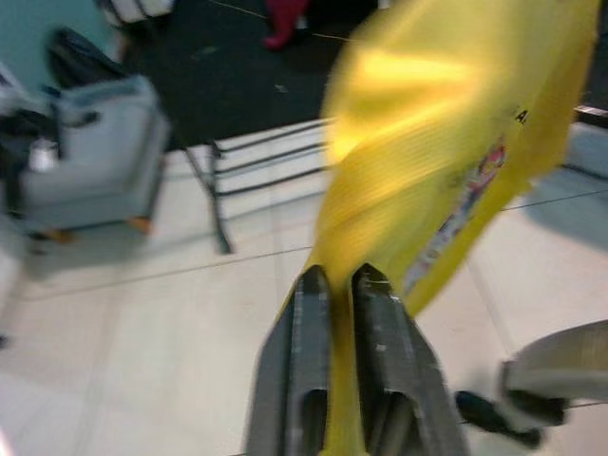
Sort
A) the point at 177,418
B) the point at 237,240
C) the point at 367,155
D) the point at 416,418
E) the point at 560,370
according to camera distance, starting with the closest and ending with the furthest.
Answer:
the point at 416,418 → the point at 367,155 → the point at 560,370 → the point at 177,418 → the point at 237,240

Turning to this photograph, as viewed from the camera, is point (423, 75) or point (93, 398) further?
point (93, 398)

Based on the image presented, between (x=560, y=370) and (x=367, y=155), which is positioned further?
(x=560, y=370)

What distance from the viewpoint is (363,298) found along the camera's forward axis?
0.270 feet

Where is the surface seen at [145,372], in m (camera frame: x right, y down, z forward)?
(-0.403, 0.372, 0.956)

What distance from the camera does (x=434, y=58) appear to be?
0.118 meters

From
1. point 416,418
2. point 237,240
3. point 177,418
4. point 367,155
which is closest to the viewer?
point 416,418

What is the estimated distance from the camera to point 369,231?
95mm

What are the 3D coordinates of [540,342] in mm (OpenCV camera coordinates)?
(328, 166, 535)

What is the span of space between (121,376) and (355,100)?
105.2cm

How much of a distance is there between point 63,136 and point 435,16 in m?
1.203

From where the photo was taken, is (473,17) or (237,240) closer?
(473,17)

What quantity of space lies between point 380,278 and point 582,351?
19.57 inches

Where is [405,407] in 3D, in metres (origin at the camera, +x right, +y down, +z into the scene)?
(0.017, 0.031, 0.064)

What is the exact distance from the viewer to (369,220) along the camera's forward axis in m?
0.096

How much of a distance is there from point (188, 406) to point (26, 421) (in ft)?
1.299

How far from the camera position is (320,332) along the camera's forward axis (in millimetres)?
73

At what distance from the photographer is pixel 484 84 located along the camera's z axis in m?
0.117

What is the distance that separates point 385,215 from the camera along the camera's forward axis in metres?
0.097

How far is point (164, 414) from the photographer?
89.8 cm

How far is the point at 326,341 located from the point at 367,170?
0.154 ft

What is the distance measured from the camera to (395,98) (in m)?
0.116

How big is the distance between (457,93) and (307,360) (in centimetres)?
8.9
